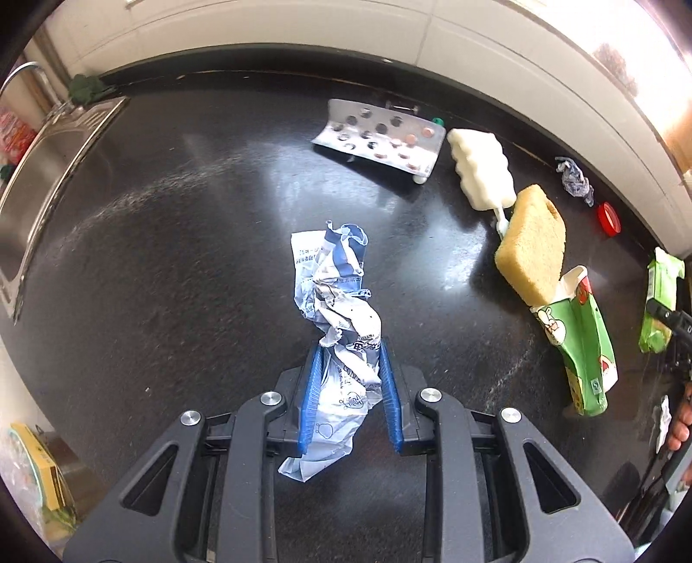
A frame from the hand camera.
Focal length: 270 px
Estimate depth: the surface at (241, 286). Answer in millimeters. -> 185 millimeters or so.
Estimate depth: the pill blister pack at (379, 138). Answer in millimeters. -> 224 millimeters or so.
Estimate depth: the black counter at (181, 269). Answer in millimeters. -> 184 millimeters or so.
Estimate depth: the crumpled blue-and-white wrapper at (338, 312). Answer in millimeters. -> 110 millimeters or so.
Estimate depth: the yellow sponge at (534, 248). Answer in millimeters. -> 176 millimeters or so.
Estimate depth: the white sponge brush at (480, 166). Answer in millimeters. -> 198 millimeters or so.
